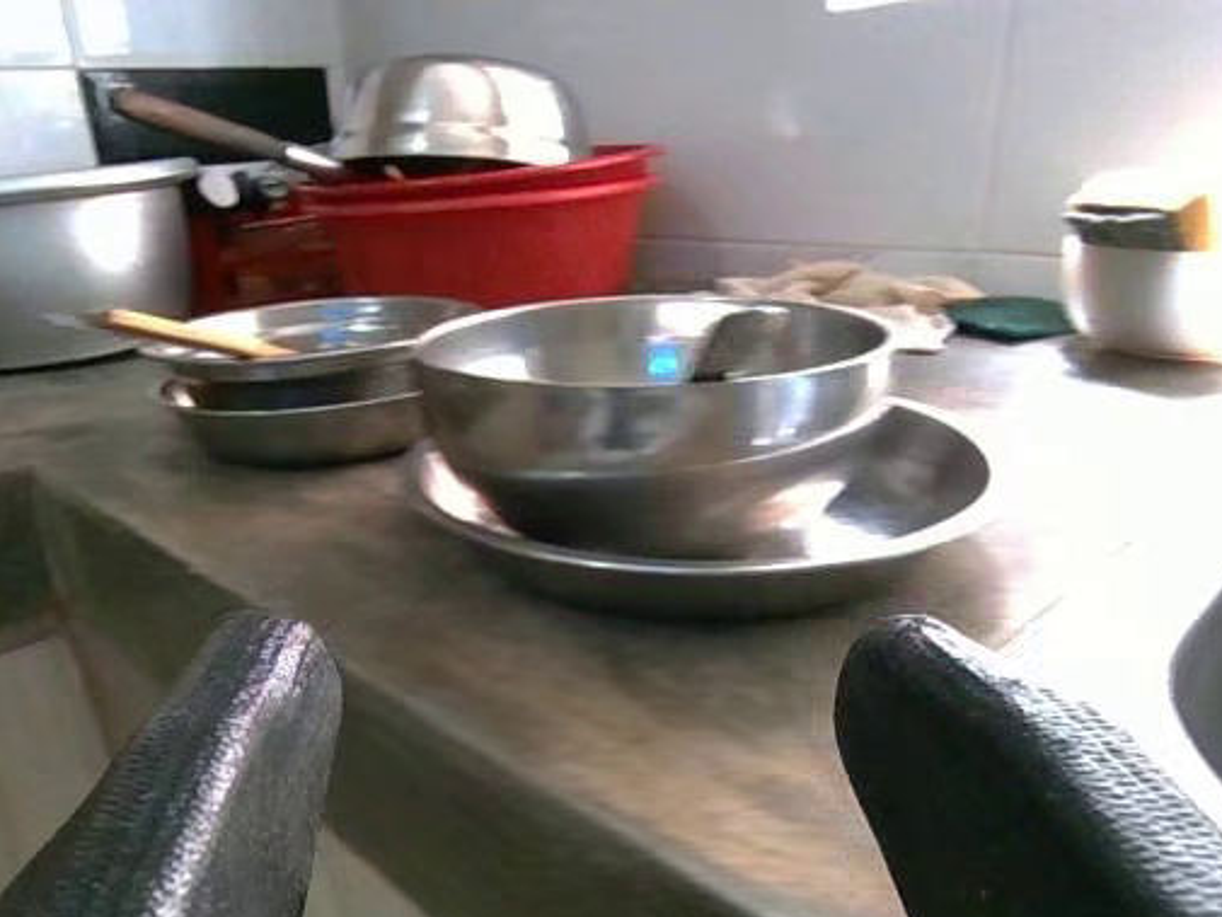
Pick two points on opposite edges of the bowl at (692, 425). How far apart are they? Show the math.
Real span ≈ 12.0 cm
Edge pixels: (429, 425), (862, 425)
Span in the image = 862 − 429 = 433 px
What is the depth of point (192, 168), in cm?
70.1
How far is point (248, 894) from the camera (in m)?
0.069
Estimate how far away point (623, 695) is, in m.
0.237
